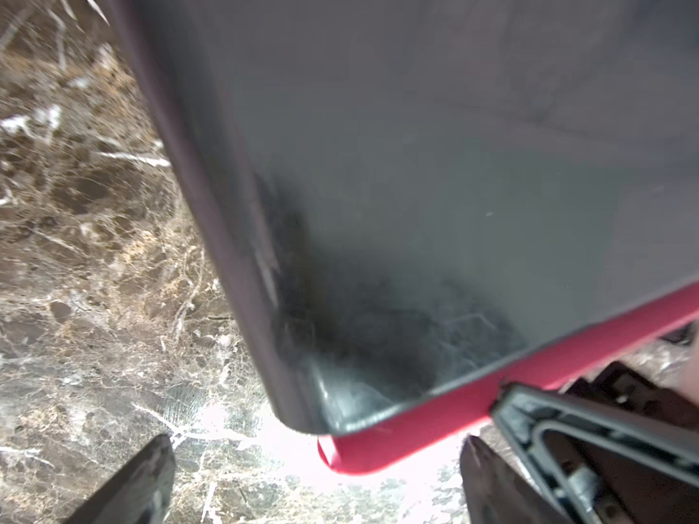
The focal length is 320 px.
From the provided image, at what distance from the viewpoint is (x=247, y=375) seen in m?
0.282

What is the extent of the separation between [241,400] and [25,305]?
193 mm

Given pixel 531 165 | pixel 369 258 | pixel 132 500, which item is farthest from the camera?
pixel 531 165

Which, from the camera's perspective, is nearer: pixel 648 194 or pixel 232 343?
pixel 648 194

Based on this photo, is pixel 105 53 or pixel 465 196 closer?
pixel 465 196

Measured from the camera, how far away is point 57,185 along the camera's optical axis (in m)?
0.231

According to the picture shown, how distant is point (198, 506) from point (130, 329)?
0.173 metres

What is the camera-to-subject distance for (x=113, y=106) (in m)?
0.232

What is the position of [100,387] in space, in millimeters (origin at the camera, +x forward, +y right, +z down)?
(257, -217, 102)

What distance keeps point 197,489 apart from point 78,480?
0.105 m

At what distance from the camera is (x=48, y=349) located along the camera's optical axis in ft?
0.801

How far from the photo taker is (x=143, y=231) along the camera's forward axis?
248 mm

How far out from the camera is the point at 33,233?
231 millimetres

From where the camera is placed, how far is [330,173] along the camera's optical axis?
0.100m

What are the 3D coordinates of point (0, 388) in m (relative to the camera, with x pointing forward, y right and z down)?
(0.240, -0.295, 0.100)

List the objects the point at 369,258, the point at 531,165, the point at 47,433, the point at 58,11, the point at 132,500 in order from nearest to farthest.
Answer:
1. the point at 132,500
2. the point at 369,258
3. the point at 531,165
4. the point at 58,11
5. the point at 47,433

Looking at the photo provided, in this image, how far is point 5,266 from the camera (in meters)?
0.230

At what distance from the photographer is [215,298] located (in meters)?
0.268

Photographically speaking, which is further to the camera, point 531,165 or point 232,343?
point 232,343

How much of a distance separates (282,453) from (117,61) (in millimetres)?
338

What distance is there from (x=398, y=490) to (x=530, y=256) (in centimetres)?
30.0

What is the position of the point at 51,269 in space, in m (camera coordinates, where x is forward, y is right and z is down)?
(0.237, -0.242, 0.006)

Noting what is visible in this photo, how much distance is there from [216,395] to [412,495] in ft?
0.728
